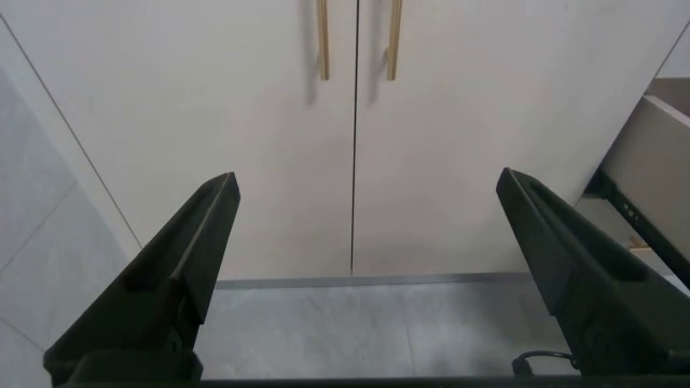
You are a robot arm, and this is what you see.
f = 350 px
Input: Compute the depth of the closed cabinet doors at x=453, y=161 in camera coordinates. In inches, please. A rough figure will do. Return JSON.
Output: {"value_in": 22}
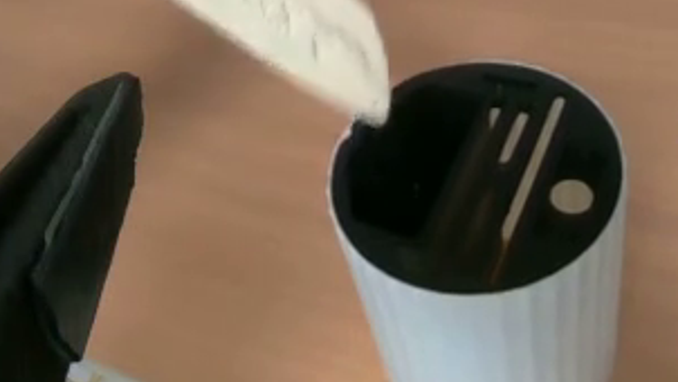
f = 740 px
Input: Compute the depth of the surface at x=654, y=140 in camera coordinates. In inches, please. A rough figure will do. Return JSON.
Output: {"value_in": 24}
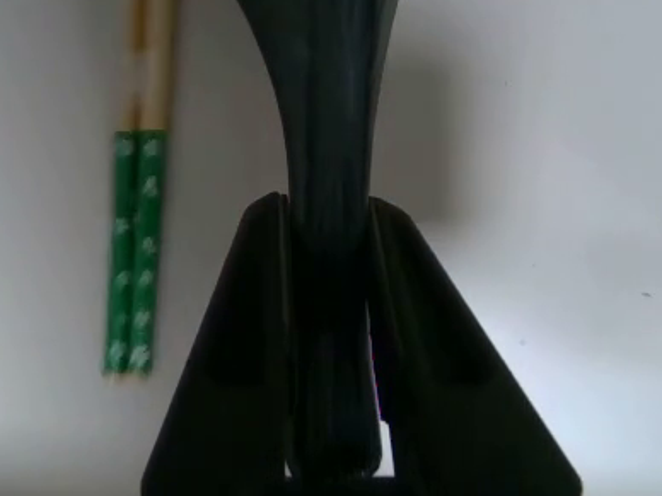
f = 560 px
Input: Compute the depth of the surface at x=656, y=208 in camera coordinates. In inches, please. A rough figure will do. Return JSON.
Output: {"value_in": 7}
